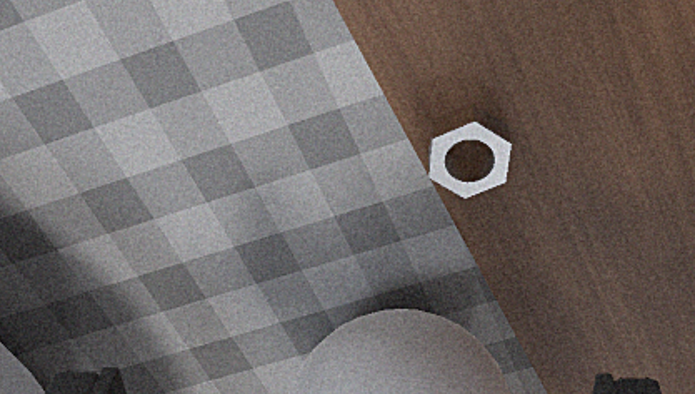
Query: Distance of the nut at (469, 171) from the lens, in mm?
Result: The nut at (469, 171) sits about 161 millimeters away.
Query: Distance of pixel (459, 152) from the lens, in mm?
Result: Pixel (459, 152) sits about 163 millimeters away.
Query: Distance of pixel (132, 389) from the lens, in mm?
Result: Pixel (132, 389) sits about 212 millimeters away.
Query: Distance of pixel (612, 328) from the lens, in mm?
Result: Pixel (612, 328) sits about 188 millimeters away.
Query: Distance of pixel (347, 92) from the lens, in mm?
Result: Pixel (347, 92) sits about 158 millimeters away.
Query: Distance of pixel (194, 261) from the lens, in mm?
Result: Pixel (194, 261) sits about 186 millimeters away.
